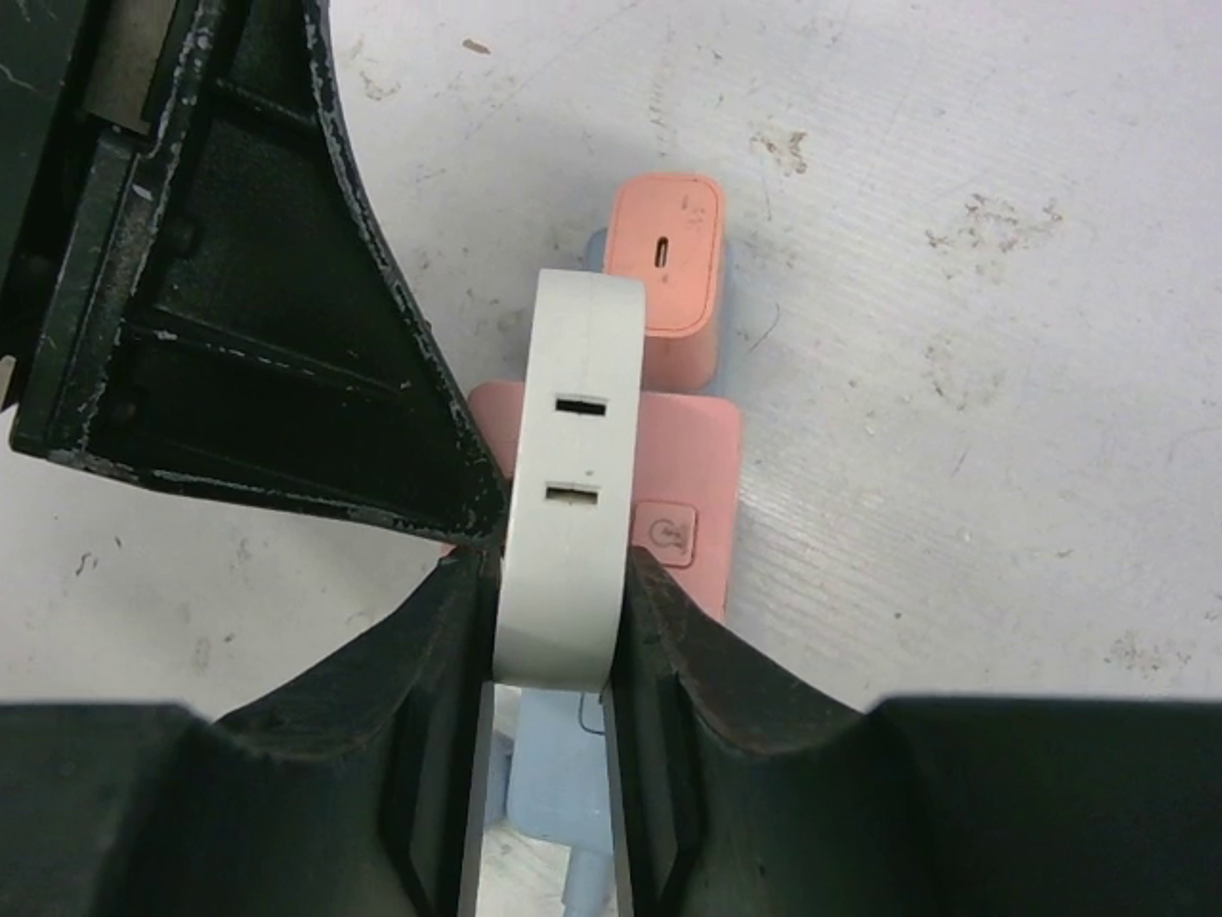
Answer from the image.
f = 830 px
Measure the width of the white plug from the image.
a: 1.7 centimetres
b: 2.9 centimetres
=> a: 1.7 centimetres
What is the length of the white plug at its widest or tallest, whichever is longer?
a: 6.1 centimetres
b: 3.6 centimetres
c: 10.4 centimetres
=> a: 6.1 centimetres
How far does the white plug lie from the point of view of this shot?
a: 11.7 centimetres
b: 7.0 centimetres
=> a: 11.7 centimetres
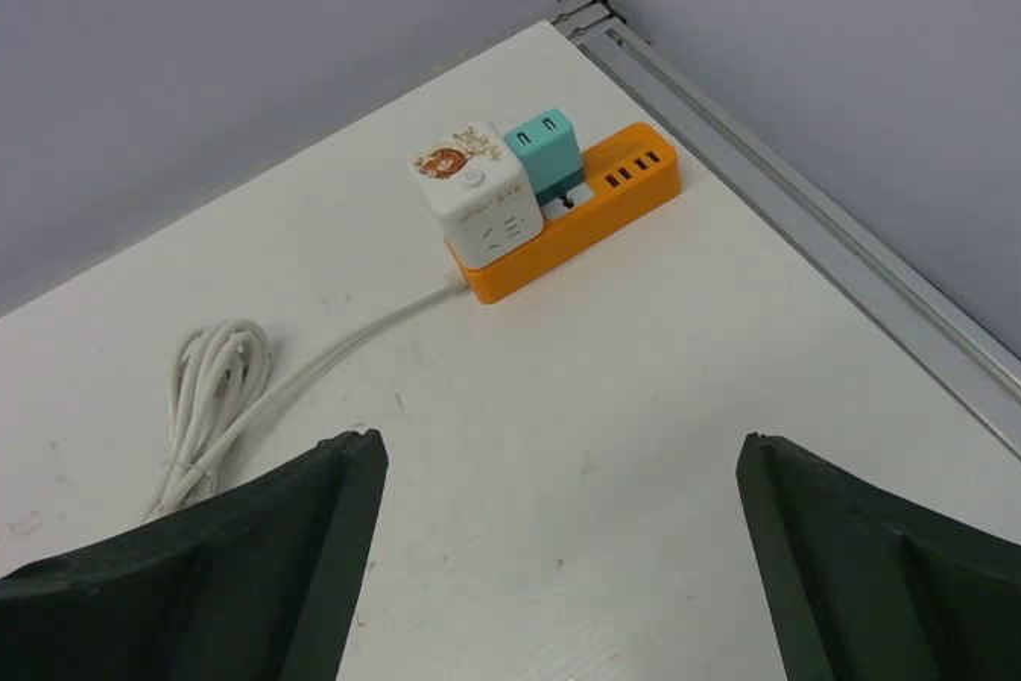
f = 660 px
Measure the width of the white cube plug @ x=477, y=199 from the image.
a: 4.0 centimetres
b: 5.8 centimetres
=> b: 5.8 centimetres
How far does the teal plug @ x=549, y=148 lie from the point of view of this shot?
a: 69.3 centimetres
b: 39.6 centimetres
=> b: 39.6 centimetres
